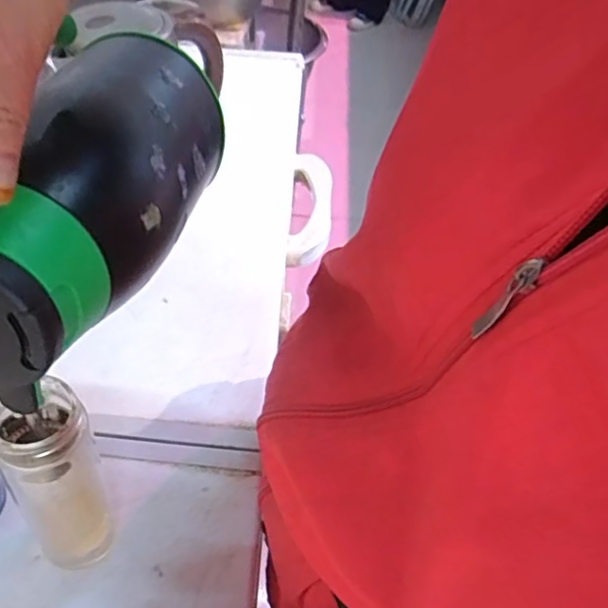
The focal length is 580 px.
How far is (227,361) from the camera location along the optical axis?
0.61 metres

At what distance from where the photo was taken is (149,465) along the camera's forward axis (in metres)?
0.51

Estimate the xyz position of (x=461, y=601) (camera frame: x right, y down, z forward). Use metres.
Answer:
(0.052, 0.101, 0.189)

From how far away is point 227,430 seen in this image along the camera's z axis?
547 mm

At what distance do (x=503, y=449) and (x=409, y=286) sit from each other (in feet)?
0.24

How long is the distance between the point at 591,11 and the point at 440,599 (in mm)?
184

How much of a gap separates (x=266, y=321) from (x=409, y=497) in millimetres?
446

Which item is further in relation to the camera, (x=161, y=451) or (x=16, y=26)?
(x=161, y=451)

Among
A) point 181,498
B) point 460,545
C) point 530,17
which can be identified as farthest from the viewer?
point 181,498

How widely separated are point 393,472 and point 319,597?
0.16 meters

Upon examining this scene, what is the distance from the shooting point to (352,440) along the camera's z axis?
0.26m

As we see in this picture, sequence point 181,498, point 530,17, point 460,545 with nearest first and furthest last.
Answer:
1. point 460,545
2. point 530,17
3. point 181,498

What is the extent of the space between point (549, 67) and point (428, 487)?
0.14m

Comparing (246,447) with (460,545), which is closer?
(460,545)

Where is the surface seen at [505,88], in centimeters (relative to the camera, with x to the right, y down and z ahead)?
(6.1, -6.4, 20.8)

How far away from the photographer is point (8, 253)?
25.9 cm

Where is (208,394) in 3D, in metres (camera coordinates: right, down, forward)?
(-0.099, 0.096, 0.576)

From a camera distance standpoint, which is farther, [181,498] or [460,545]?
[181,498]

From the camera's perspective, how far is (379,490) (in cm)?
23.5

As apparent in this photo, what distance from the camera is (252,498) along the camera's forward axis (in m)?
0.50

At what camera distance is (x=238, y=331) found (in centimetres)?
63.5

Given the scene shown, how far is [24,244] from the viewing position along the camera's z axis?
0.871 feet

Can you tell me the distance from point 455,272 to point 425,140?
0.06m
